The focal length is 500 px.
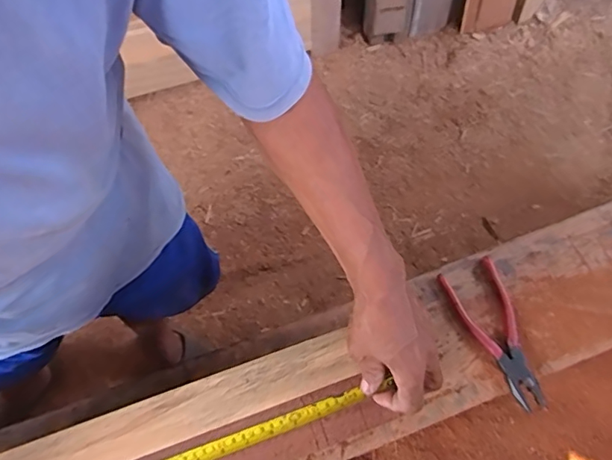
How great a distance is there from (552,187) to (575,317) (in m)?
0.90

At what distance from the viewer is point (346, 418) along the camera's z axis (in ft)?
1.68

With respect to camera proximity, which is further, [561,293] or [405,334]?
[561,293]

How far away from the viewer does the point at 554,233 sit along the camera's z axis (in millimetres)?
699

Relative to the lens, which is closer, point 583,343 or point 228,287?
point 583,343

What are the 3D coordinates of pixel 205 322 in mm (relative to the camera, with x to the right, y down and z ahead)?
(-250, 232, 1244)

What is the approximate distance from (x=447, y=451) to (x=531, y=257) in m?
0.29

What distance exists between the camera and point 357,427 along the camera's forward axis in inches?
19.96

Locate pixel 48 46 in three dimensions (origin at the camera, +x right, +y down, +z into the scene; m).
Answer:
(-0.127, -0.091, 0.247)

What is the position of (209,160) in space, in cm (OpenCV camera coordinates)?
(-27.0, -19.5, 139.3)

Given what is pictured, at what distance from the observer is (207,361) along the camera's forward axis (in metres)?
0.62

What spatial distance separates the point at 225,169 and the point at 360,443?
943mm

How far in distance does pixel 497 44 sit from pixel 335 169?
1.46 m

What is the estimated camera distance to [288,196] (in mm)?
1375

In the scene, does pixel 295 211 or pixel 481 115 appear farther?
pixel 481 115

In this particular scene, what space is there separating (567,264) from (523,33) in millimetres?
1250

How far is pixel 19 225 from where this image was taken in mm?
334

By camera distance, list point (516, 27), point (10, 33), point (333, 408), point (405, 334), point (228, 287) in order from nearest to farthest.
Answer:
point (10, 33) → point (405, 334) → point (333, 408) → point (228, 287) → point (516, 27)

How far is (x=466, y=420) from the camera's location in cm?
71.0

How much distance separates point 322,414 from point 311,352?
62 mm

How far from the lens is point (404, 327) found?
1.519 ft

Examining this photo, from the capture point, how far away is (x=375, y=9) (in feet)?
4.95

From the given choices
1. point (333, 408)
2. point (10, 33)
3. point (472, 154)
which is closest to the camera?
point (10, 33)
